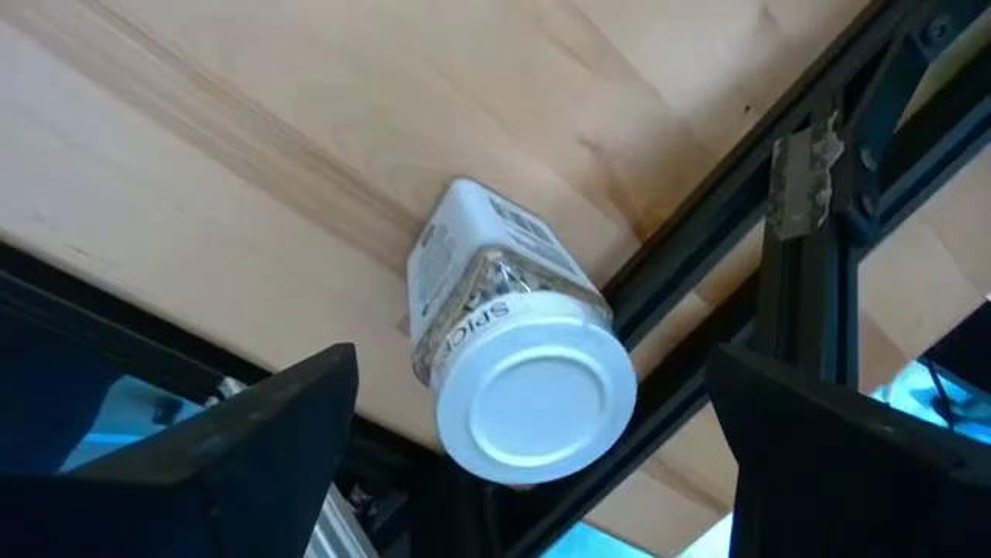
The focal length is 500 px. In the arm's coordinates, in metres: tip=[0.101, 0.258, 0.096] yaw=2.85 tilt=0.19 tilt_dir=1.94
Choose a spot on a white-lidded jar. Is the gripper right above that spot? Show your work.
White-lidded jar: pixel (519, 349)
Where the gripper would land: (541, 364)
Offset right in the image ≈ -0.005 m
Offset up in the image ≈ 0.006 m
Image right, in the arm's axes = (cos(yaw), sin(yaw)) = (cos(2.85), sin(2.85)) = (-0.958, 0.287)
Image up, in the arm's axes = (-sin(yaw), cos(yaw)) = (-0.287, -0.958)
Move = offset right × image right + offset up × image up = -0.005 × (-0.958, 0.287) + 0.006 × (-0.287, -0.958) = (0.003, -0.007) m
New position = tip + move = (0.101, 0.258) + (0.003, -0.007) = (0.104, 0.251) m
Distance to move = √(0.003² + (-0.007)²) = 0.008 m
Lined up (within 0.02 m)? 0.008 < 0.02, so yes
